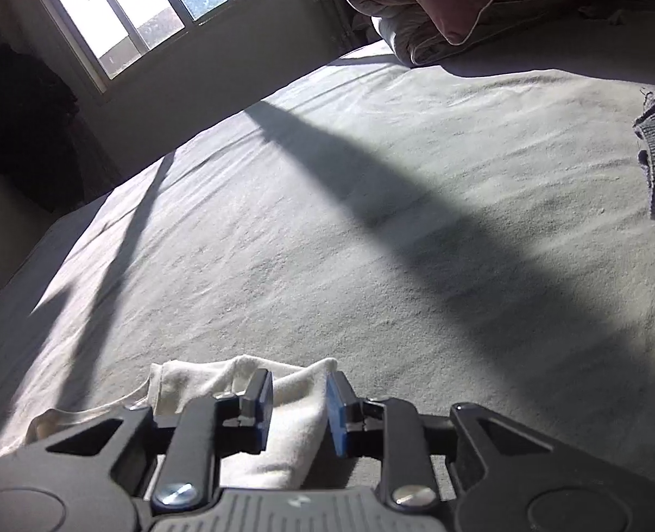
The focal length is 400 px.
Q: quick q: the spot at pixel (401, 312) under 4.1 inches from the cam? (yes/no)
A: no
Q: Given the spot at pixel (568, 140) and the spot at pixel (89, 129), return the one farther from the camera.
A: the spot at pixel (89, 129)
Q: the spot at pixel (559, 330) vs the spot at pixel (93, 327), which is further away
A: the spot at pixel (93, 327)
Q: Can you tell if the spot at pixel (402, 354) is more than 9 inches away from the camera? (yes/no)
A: no
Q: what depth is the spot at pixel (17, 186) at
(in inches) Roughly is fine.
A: 71 inches
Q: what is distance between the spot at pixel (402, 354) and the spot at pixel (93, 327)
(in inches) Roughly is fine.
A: 15 inches
